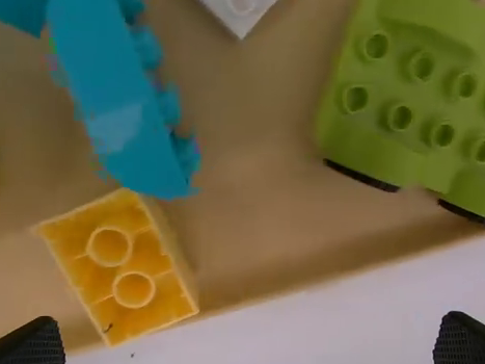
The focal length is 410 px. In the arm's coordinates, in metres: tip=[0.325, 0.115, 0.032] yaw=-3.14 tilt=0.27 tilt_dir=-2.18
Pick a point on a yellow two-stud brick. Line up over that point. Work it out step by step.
Yellow two-stud brick: at (125, 264)
Going straight down, the gripper lands at: (225, 246)
Gap right in the image ≈ -0.034 m
Gap up in the image ≈ 0.002 m
Image right, in the arm's axes = (cos(yaw), sin(yaw)) = (cos(-3.14), sin(-3.14)) = (-1.000, -0.002)
Image up, in the arm's axes = (-sin(yaw), cos(yaw)) = (0.002, -1.000)
Move = gap right · image right + gap up · image up = -0.034 · (-1.000, -0.002) + 0.002 · (0.002, -1.000) = (0.034, -0.002) m
Target = tip + move = (0.325, 0.115) + (0.034, -0.002) = (0.359, 0.113) m
Distance to move = √(0.034² + (-0.002)²) = 0.034 m
Lined up before the move (within 0.02 m)? 0.034 ≥ 0.02, so no
